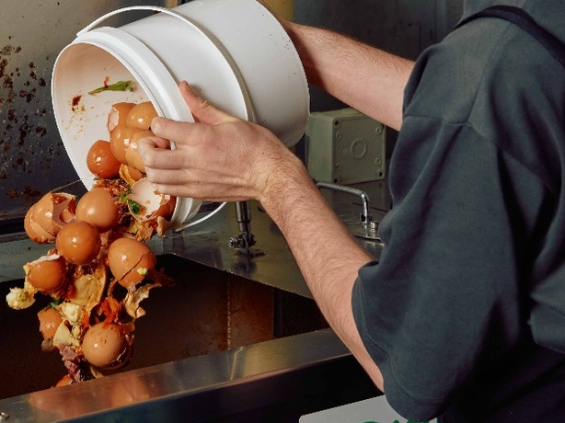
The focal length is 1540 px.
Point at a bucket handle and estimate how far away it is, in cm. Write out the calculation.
Pixel: (198, 30)
Endpoints: (143, 6), (222, 207)
Size in pixels = √((222 − 143)² + (207 − 6)²) = 216 px
Physical size ≈ 20.5 cm
Distance from the camera = focal length × physical size / size in pixels = 1540 × 20.5 / 216 = 146.2 cm
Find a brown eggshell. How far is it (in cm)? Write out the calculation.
Pixel: (130, 261)
Endpoints: (119, 238), (140, 282)
Size in pixels = √((140 − 119)² + (282 − 238)²) = 49 px
Physical size ≈ 5.3 cm
Distance from the camera = focal length × physical size / size in pixels = 1540 × 5.3 / 49 = 166.6 cm
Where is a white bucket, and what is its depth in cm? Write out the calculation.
Pixel: (175, 56)
Endpoints: (51, 89), (298, 58)
Size in pixels = √((298 − 51)² + (89 − 58)²) = 249 px
Physical size ≈ 24.9 cm
Distance from the camera = focal length × physical size / size in pixels = 1540 × 24.9 / 249 = 154.0 cm
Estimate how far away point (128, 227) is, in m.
1.72
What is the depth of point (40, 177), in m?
2.06
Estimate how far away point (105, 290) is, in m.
1.73
